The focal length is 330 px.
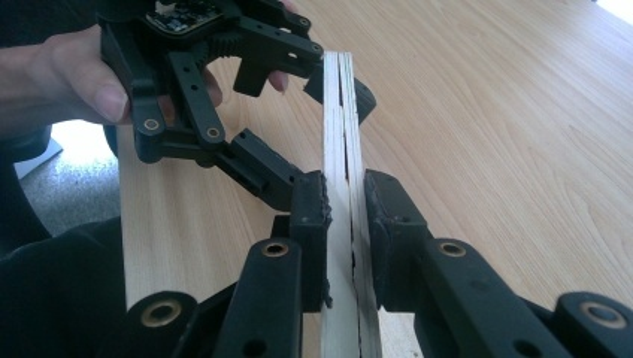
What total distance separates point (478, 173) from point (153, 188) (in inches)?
10.16

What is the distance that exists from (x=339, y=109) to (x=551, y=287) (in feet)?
0.616

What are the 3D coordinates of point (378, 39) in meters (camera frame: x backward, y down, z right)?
(-0.368, -0.158, 0.071)

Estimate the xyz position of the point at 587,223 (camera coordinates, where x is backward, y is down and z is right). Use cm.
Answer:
(-23.8, 3.3, 20.1)

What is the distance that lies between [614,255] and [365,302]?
0.807 ft

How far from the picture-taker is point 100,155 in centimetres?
106.6

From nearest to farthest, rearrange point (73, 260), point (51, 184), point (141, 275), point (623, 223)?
point (141, 275) → point (623, 223) → point (73, 260) → point (51, 184)

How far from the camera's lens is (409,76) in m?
0.331

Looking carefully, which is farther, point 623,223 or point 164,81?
point 623,223

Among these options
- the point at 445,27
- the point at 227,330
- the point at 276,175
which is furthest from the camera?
the point at 445,27

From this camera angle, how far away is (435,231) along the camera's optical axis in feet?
0.757

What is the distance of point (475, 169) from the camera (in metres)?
0.265

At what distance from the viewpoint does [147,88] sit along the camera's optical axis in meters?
0.131

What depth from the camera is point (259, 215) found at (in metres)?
0.237

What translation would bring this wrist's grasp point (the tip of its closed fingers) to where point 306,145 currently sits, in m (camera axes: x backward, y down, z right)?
(-0.164, -0.035, -0.017)

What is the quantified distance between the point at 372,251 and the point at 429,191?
0.183 metres

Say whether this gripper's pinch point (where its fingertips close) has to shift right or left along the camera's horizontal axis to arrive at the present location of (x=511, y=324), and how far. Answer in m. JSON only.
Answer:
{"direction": "right", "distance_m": 0.021}

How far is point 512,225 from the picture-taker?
9.28 inches

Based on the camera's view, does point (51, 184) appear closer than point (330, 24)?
No

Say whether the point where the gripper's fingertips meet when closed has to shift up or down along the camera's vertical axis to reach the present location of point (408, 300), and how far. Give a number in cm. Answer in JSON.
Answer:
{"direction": "down", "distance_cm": 2.2}

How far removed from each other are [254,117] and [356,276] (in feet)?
0.780

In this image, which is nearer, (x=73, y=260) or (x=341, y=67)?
(x=341, y=67)

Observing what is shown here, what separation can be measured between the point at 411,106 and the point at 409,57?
0.079 metres

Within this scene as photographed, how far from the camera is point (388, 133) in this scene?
0.285m

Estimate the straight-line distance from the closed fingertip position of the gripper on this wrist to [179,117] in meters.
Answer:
0.082

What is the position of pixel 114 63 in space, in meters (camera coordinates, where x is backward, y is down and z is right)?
(-0.143, -0.051, -0.090)

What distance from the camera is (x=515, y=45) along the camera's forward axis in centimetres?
36.8
